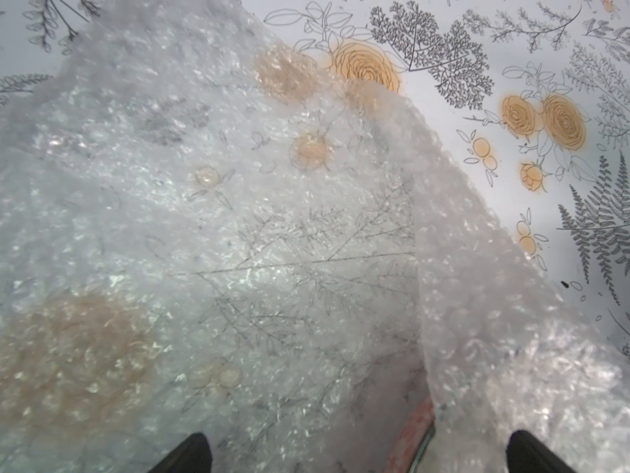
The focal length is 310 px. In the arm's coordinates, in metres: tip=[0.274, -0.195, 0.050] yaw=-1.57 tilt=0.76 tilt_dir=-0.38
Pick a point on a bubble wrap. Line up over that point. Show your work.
Bubble wrap: at (209, 245)
Where the gripper would land: (327, 421)
Error right in the image: about -0.051 m
Error up in the image: about 0.066 m
Image right, in the arm's axes = (cos(yaw), sin(yaw)) = (cos(-1.57), sin(-1.57)) = (0.001, -1.000)
Image up, in the arm's axes = (-sin(yaw), cos(yaw)) = (1.000, 0.001)
Move = error right * image right + error up * image up = -0.051 * (0.001, -1.000) + 0.066 * (1.000, 0.001) = (0.066, 0.051) m
Target = tip + move = (0.274, -0.195) + (0.066, 0.051) = (0.340, -0.144) m
Distance to move = sqrt(0.066^2 + 0.051^2) = 0.083 m
Lined up already (within 0.02 m)? 0.083 >= 0.02, so no
